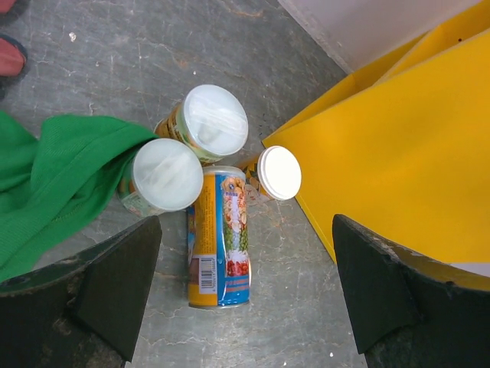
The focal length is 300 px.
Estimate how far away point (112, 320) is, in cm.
9.8
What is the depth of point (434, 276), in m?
0.07
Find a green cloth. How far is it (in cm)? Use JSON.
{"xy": [60, 178], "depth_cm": 24.1}
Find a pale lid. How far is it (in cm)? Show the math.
Position in the image: (167, 170)
Edges: (141, 147), (194, 200)
Size in the image = √((194 − 141)² + (200 − 147)²) = 75 px
Physical size ≈ 6.7 cm
Depth = focal length × physical size ÷ size in the image = 300 × 6.7 ÷ 75 = 26.8 cm
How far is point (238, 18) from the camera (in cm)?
47.7
